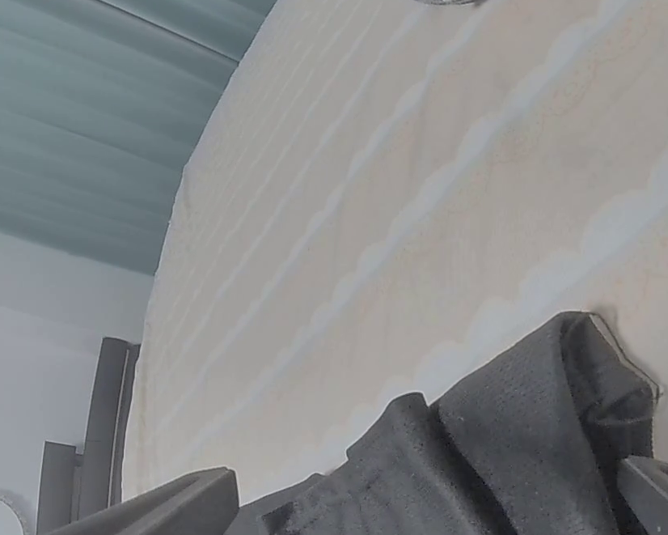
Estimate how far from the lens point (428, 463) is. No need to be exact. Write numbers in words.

one hundred thirty-nine millimetres

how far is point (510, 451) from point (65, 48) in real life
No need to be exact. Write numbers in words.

one thousand nine hundred twenty-three millimetres

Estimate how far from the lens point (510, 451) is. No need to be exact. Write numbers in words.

one hundred twelve millimetres

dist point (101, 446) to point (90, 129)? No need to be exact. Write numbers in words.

one thousand five hundred twenty-eight millimetres

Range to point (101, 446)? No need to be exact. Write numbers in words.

one thousand nine hundred ninety-five millimetres

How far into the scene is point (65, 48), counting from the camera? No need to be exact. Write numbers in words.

one thousand four hundred seven millimetres

